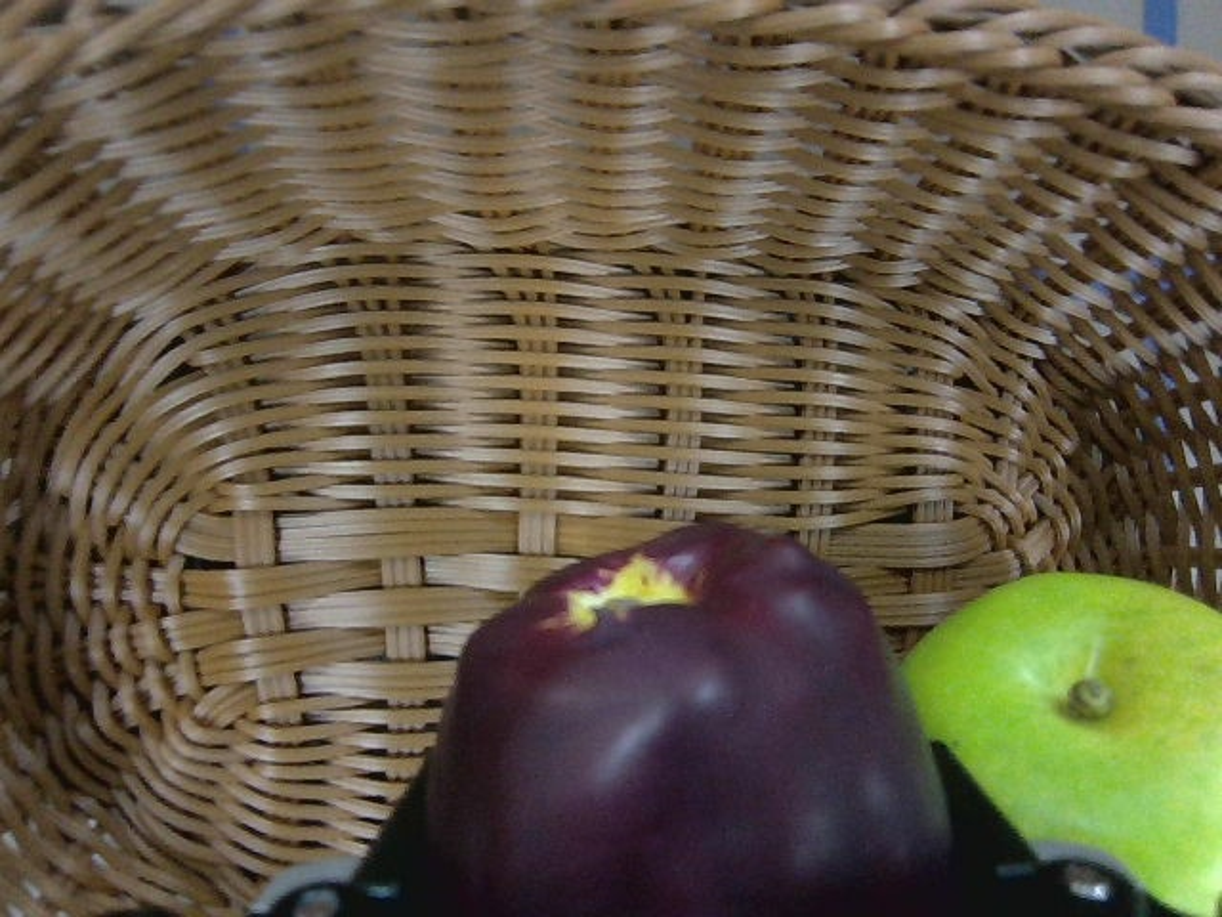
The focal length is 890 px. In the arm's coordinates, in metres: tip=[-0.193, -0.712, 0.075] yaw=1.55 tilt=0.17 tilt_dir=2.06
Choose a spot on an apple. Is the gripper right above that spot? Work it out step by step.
Apple: pixel (680, 734)
Spot straight below the gripper: (629, 688)
Gap right in the picture ≈ -0.009 m (as if seen from straight overhead; perspective puts the point's pixel right of the landing spot)
Gap up in the picture ≈ 0.024 m (as if seen from straight overhead; perspective puts the point's pixel below the landing spot)
Picture right, in the arm's axes = (cos(yaw), sin(yaw)) = (cos(1.55), sin(1.55)) = (0.021, 1.000)
Picture up, in the arm's axes = (-sin(yaw), cos(yaw)) = (-1.000, 0.021)
Move = gap right × picture right + gap up × picture up = -0.009 × (0.021, 1.000) + 0.024 × (-1.000, 0.021) = (-0.024, -0.008) m
New position = tip + move = (-0.193, -0.712) + (-0.024, -0.008) = (-0.217, -0.720) m
Length of the move = √((-0.024)² + (-0.008)²) = 0.025 m
Lined up (within 0.02 m)? 0.025 ≥ 0.02, so no
